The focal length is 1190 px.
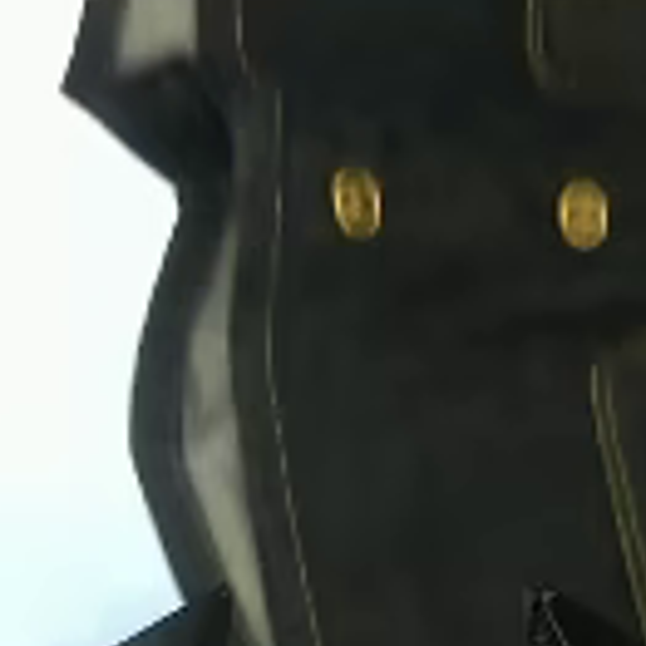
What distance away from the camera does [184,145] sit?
42.8cm

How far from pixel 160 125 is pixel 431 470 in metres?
0.155

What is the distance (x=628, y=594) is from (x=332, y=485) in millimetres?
110

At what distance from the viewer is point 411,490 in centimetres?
40.4

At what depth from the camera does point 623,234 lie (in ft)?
1.436

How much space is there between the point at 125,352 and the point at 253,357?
1.72 inches

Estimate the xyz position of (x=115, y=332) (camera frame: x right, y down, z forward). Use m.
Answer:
(-0.071, 0.003, 0.407)

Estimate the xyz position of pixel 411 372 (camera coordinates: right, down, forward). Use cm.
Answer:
(3.1, 1.7, 41.4)

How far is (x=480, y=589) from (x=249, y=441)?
94 millimetres

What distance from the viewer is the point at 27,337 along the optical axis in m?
0.404

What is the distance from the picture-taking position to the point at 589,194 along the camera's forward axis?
1.444 ft

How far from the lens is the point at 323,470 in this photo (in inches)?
15.81

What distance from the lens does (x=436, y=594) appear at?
396mm

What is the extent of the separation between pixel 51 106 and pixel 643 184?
0.710ft

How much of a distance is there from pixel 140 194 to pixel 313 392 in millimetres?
92

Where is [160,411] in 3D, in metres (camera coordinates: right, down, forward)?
(-0.055, 0.030, 0.403)

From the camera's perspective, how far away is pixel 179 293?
415mm

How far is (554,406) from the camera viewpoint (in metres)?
0.418
